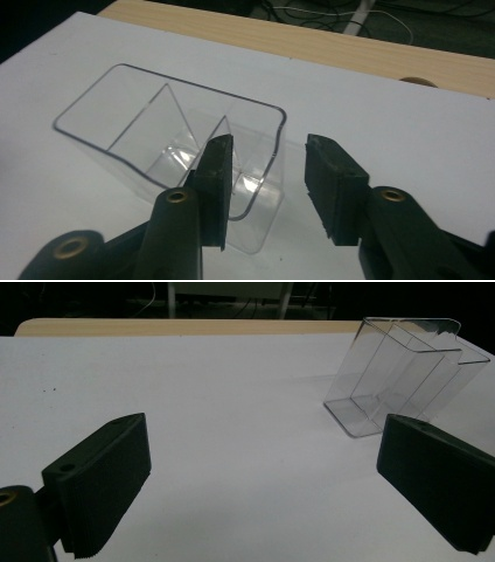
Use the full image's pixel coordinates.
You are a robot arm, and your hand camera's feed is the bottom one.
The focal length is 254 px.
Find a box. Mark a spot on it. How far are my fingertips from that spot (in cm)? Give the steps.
Where the fingertips would meet: pixel (270, 426), depth ~ 11.2 cm
Box: pixel (403, 369), depth ~ 20.6 cm
Ahead = object depth - fingertip depth = 20.6 - 11.2 = 9.4 cm
Right of the fingertips ~ 11.7 cm
Down from the fingertips ~ -4.5 cm
Straight-line distance = sqrt(ahead**2 + right**2 + down**2) = sqrt(9.4**2 + 11.7**2 + (-4.5)**2) = 15.7 cm
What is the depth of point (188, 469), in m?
0.206
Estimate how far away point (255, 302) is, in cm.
213.5
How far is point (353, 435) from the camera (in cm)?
26.5
